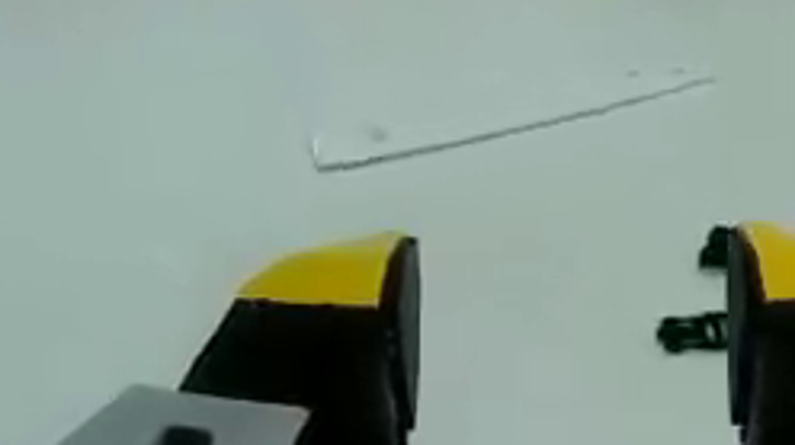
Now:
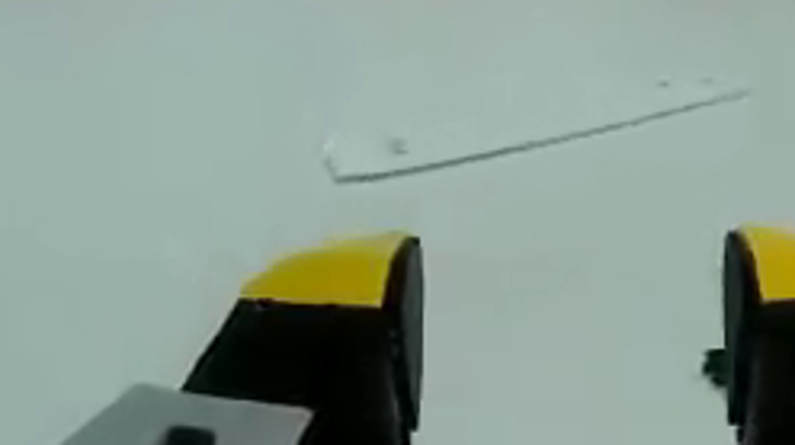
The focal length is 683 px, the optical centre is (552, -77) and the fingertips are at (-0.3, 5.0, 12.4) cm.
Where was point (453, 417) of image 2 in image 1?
[450, 412]
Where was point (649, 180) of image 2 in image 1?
[626, 165]
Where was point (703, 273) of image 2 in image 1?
[682, 252]
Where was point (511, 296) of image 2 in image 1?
[490, 273]
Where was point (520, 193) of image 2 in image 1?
[499, 178]
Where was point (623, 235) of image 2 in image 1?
[601, 217]
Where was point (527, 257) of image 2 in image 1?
[505, 238]
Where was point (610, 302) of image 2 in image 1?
[588, 279]
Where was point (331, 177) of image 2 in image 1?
[314, 166]
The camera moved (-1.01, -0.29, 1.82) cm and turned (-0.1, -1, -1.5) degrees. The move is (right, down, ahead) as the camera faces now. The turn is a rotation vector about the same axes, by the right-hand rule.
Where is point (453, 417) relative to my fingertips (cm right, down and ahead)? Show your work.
In image 1: (450, 412)
Lens distortion: too large to triangulate
Depth ~ 18.6 cm
Right of the camera ~ -3.4 cm
Down from the camera ~ 16.9 cm
From the fingertips = (right, down, depth) - fingertips = (-3.4, 16.9, 18.6) - (-0.3, 5.0, 12.4) = (-3.1, 11.9, 6.2) cm
Between the fingers? no
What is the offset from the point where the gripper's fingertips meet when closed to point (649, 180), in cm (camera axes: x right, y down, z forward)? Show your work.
In image 1: (626, 165)
Lens distortion: too large to triangulate
Depth ~ 35.2 cm
Right of the camera ~ 5.3 cm
Down from the camera ~ 14.1 cm
From the fingertips = (right, down, depth) - fingertips = (5.3, 14.1, 35.2) - (-0.3, 5.0, 12.4) = (5.6, 9.1, 22.8) cm
Between the fingers? no
